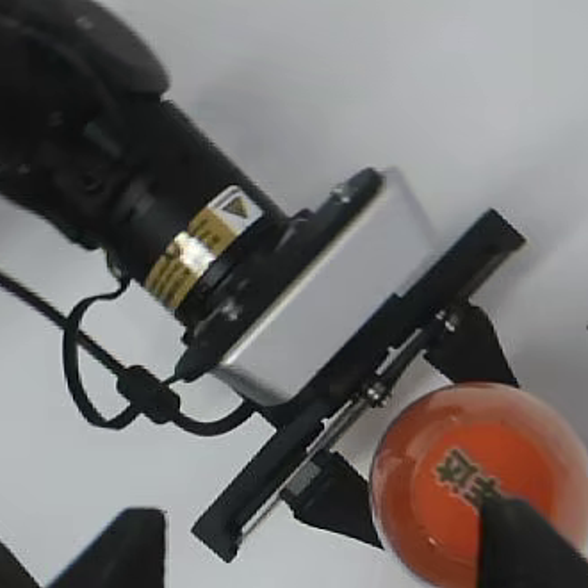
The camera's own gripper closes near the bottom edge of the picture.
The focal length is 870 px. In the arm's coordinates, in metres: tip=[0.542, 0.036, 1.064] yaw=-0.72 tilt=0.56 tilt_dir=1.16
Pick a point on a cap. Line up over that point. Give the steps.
Cap: at (476, 476)
Going straight down, the gripper lands at: (388, 532)
Error right in the picture ≈ 0.021 m
Error up in the picture ≈ 0.013 m
Picture right, in the arm's axes = (cos(yaw), sin(yaw)) = (cos(-0.72), sin(-0.72)) = (0.752, -0.659)
Picture up, in the arm's axes = (-sin(yaw), cos(yaw)) = (0.659, 0.752)
Move = error right · picture right + error up · picture up = 0.021 · (0.752, -0.659) + 0.013 · (0.659, 0.752) = (0.024, -0.004) m
Goal = tip + move = (0.542, 0.036) + (0.024, -0.004) = (0.566, 0.032) m
Length of the move = √(0.024² + (-0.004)²) = 0.024 m
Already lined up (within 0.02 m)? 0.024 ≥ 0.02, so no
